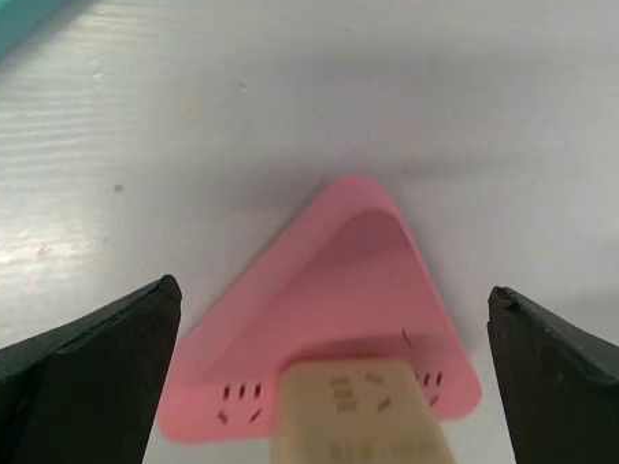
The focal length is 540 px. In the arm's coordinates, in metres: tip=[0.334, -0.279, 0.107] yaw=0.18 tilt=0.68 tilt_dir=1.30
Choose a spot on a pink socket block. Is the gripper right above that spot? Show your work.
Pink socket block: pixel (343, 289)
Spot straight below the gripper: (270, 216)
Error right in the picture ≈ 0.020 m
Error up in the picture ≈ -0.021 m
Picture right, in the arm's axes = (cos(yaw), sin(yaw)) = (cos(0.18), sin(0.18)) = (0.984, 0.179)
Picture up, in the arm's axes = (-sin(yaw), cos(yaw)) = (-0.179, 0.984)
Move = error right · picture right + error up · picture up = 0.020 · (0.984, 0.179) + (-0.021) · (-0.179, 0.984) = (0.023, -0.017) m
New position = tip + move = (0.334, -0.279) + (0.023, -0.017) = (0.357, -0.296) m
Length of the move = √(0.023² + (-0.017)²) = 0.029 m
Lined up (within 0.02 m)? 0.029 ≥ 0.02, so no
